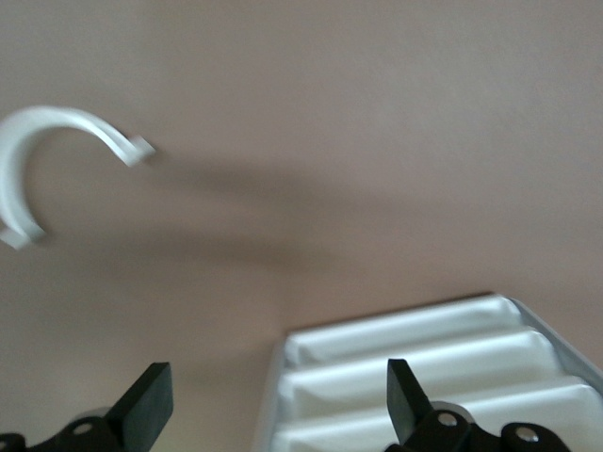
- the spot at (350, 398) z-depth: 14 in
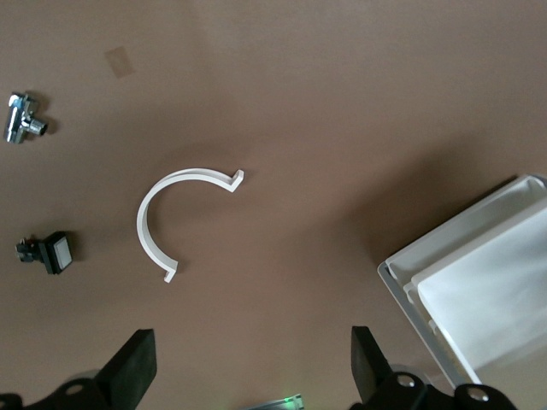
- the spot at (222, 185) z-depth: 17 in
